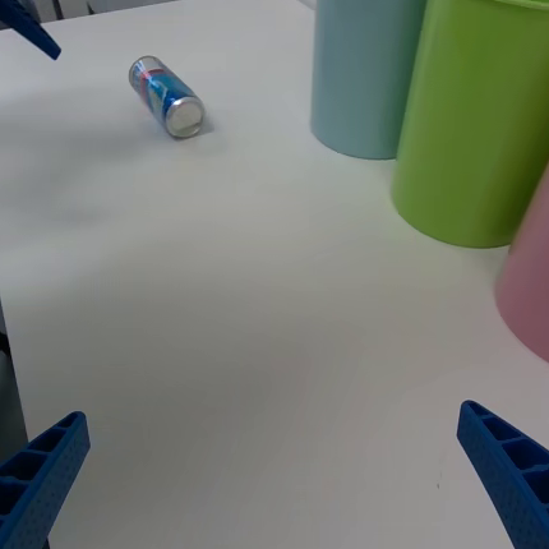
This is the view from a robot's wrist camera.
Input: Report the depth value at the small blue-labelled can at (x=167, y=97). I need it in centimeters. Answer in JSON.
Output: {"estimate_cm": 56.2}
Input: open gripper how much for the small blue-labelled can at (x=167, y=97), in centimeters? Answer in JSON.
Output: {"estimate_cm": 5.2}
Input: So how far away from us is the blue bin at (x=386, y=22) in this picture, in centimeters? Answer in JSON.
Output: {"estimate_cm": 46.0}
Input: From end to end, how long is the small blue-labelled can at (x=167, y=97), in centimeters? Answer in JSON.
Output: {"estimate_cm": 12.2}
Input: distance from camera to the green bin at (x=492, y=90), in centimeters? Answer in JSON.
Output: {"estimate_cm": 37.1}
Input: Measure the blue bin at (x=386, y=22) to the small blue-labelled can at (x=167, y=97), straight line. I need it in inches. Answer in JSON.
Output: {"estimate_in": 9.7}
